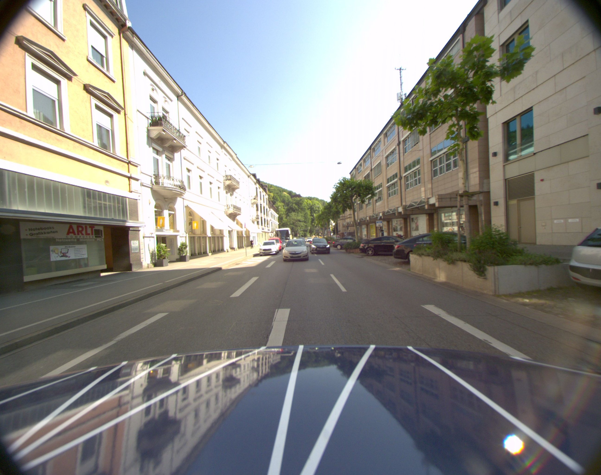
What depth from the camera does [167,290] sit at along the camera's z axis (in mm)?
7610

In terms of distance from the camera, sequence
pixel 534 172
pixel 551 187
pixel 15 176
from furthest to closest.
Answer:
pixel 534 172 > pixel 551 187 > pixel 15 176

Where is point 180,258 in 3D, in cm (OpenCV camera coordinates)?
(-995, 151, 1728)

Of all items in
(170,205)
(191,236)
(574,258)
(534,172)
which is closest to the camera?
(574,258)

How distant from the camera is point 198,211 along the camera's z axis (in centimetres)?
1970

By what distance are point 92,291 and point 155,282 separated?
6.42ft

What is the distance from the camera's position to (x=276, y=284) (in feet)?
25.0

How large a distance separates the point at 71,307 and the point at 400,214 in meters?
23.8

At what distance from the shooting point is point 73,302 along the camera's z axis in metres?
6.43

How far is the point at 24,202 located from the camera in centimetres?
759

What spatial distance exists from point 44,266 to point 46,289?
0.89 metres

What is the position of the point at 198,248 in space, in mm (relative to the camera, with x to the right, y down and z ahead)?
(-10444, 877, 21367)

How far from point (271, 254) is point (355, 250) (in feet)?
25.8

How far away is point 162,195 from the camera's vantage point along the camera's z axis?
49.7 feet

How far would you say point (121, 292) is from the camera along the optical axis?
7.59m

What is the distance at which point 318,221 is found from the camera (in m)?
54.0

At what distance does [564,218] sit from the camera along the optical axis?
10.6 metres

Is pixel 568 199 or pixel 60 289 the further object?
pixel 568 199

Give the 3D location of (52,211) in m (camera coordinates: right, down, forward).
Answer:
(-10.96, -1.25, 9.28)

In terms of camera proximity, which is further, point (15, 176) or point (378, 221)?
point (378, 221)

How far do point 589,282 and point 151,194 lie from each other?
19.2 meters

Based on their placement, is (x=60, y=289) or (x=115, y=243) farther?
(x=115, y=243)

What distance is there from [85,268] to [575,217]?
23.4 metres
